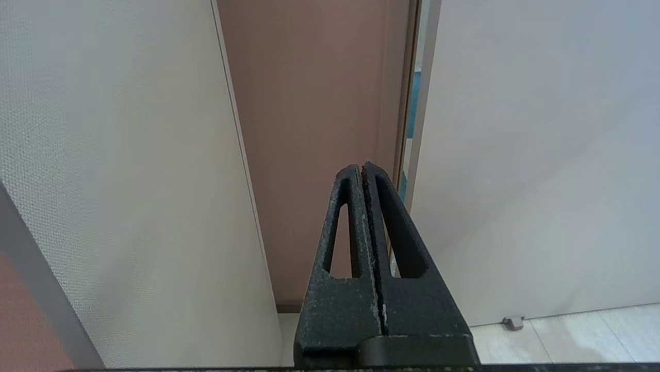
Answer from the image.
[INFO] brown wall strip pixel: x=314, y=129
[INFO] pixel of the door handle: no door handle visible
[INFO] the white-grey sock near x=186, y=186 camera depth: not in this picture
